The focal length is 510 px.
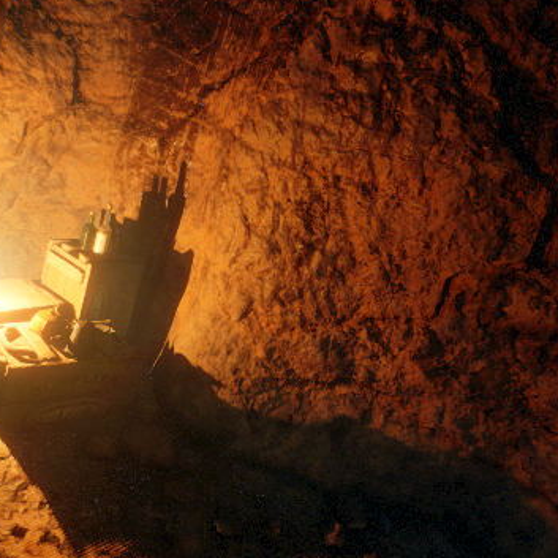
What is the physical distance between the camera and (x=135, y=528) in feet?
9.60

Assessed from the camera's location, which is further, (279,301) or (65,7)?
(65,7)

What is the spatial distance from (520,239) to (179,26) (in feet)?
11.8

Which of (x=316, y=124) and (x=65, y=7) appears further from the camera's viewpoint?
(x=65, y=7)

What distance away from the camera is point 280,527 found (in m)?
3.43

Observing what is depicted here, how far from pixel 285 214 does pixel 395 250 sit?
0.90 meters

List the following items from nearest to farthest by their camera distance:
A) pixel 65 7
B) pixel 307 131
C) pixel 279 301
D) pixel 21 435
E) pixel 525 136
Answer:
pixel 525 136 → pixel 21 435 → pixel 307 131 → pixel 279 301 → pixel 65 7

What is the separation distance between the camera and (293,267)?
4.04 m

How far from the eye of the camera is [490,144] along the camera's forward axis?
328 cm

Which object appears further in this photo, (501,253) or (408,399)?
(408,399)

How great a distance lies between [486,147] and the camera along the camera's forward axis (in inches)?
130

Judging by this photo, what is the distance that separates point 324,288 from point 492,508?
82.7 inches

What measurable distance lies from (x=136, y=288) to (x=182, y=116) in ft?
5.56

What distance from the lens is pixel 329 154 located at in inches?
150

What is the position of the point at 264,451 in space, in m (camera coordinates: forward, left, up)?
(4.11, 0.12, -1.40)

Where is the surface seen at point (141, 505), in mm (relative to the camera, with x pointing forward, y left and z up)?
(3160, 874, -1429)

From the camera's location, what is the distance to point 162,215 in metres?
5.06

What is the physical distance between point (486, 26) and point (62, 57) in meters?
3.71

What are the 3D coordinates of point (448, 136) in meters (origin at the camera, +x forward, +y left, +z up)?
(3.40, -1.11, 0.94)

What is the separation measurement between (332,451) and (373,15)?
324 centimetres

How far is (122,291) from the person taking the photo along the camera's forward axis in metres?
4.60

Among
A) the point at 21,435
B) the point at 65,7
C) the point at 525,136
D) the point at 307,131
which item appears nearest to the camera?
the point at 525,136

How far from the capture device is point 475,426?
3780 millimetres
